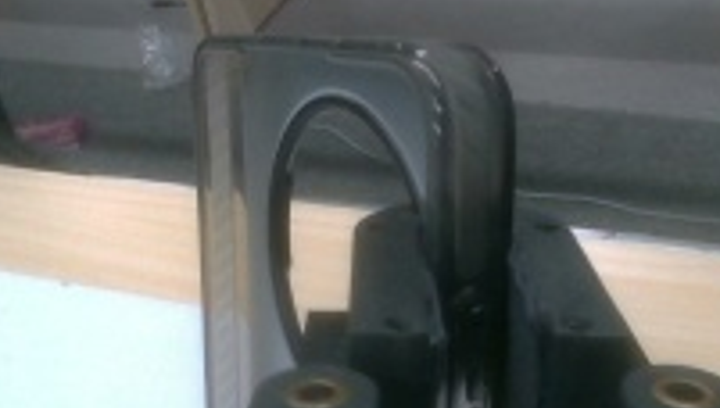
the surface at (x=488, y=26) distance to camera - 75.7 in
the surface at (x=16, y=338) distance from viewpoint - 13.8 in
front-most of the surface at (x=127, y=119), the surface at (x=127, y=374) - the surface at (x=127, y=374)
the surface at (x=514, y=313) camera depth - 3.4 in
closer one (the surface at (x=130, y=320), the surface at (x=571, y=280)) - the surface at (x=571, y=280)
